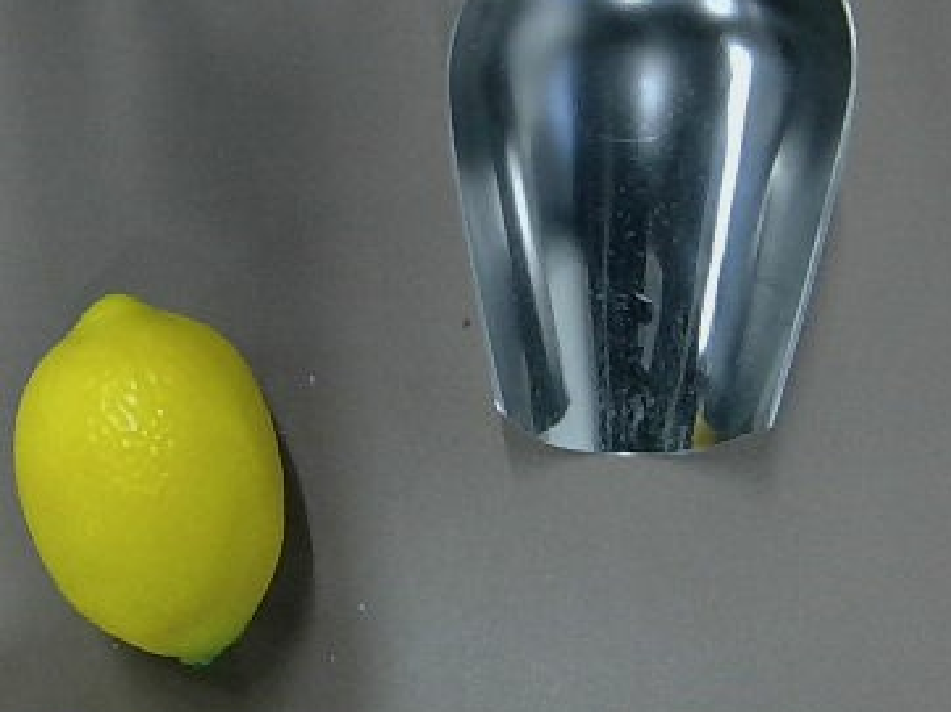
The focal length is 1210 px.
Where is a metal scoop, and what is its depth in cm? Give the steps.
Pixel: (652, 193)
Edge pixels: (455, 32), (855, 32)
Size in the image = 855 - 455 = 400 px
Real size ≈ 9.5 cm
Distance from the camera = focal length * real size / size in the image = 1210 * 9.5 / 400 = 28.7 cm
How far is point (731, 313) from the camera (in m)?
0.305
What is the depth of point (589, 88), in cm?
29.7
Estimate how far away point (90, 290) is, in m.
0.349
